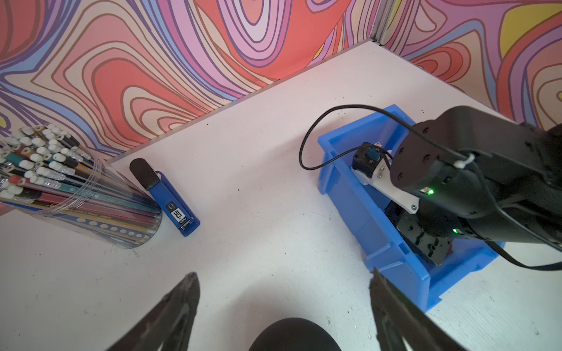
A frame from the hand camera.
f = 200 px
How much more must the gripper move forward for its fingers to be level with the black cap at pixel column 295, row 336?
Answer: 42 mm forward.
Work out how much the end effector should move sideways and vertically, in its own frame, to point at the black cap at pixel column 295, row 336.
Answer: Move the gripper 13 mm right and 134 mm down.
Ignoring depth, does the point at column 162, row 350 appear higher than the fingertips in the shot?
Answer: No.
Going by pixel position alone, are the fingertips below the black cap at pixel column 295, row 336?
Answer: No.
